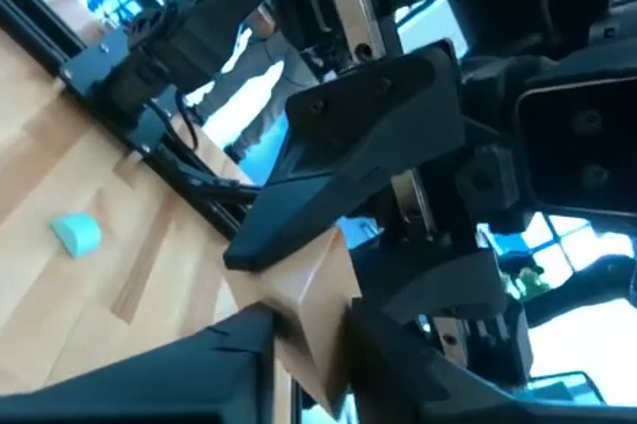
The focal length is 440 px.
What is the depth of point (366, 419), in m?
0.088
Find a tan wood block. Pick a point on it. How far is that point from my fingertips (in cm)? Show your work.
Where the fingertips would meet: pixel (305, 325), depth ≈ 11.0 cm
Tan wood block: pixel (306, 286), depth ≈ 9.6 cm
Forward = object depth - fingertip depth = 9.6 - 11.0 = -1.4 cm
Right of the fingertips ≈ -0.1 cm
Down from the fingertips ≈ -1.1 cm
Total distance = √(forward² + right² + down²) = √((-1.4)² + (-0.1)² + (-1.1)²) = 1.8 cm
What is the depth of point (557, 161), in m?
0.143
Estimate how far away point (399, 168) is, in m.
0.125
